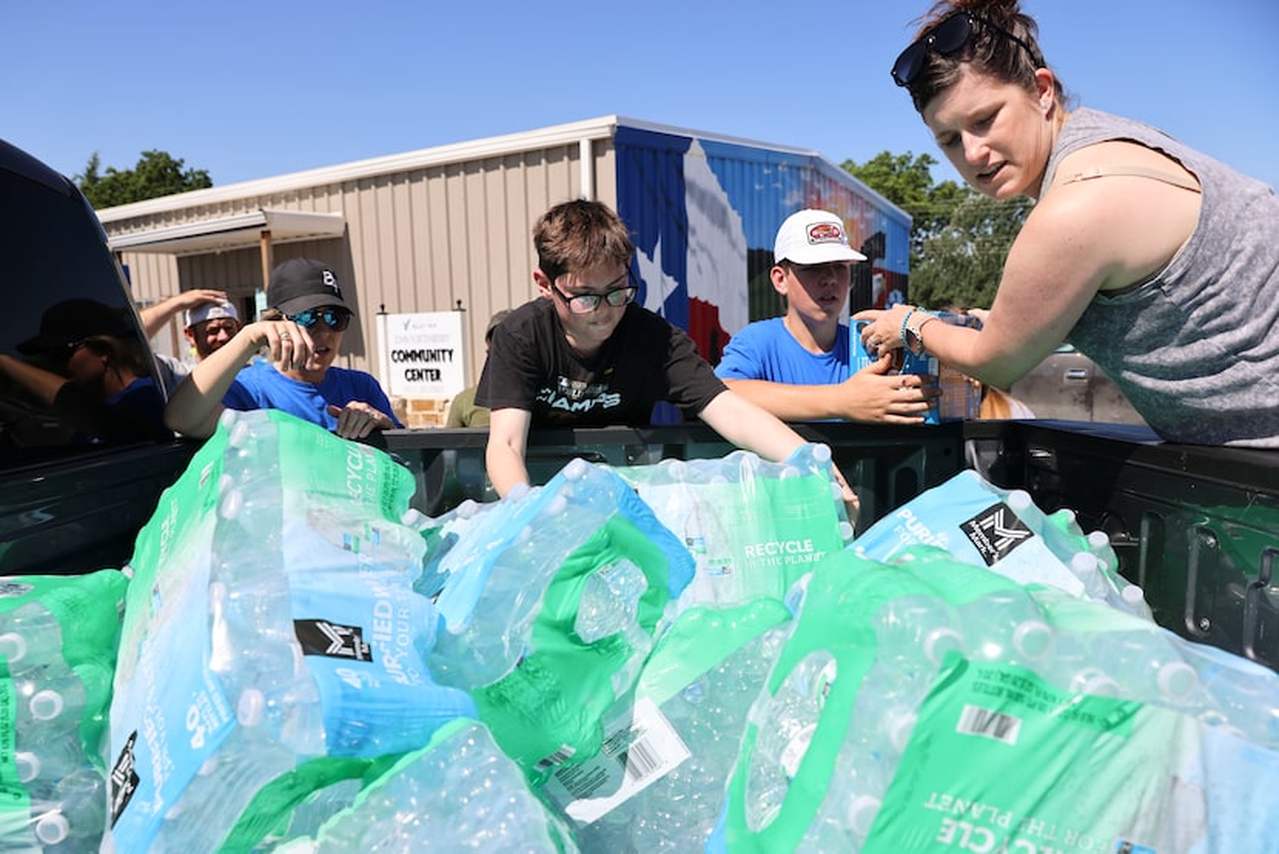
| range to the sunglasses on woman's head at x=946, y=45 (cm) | 158.4 |
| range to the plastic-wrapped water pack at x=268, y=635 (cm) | 110.0 |
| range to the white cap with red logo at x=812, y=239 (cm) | 262.9 |
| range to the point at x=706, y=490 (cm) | 161.7 |
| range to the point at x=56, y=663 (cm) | 123.3 |
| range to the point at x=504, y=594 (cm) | 125.3 |
